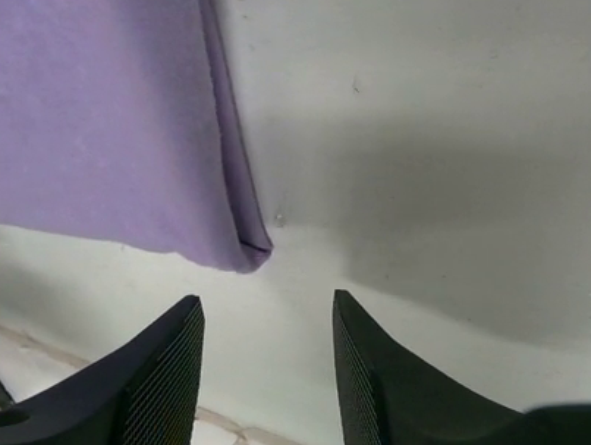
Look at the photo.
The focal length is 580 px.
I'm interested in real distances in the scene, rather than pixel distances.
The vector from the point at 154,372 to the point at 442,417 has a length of 47 mm.
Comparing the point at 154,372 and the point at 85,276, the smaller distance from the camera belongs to the point at 154,372.
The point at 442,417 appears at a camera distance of 71 mm.
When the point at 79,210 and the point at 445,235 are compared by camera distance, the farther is the point at 79,210.
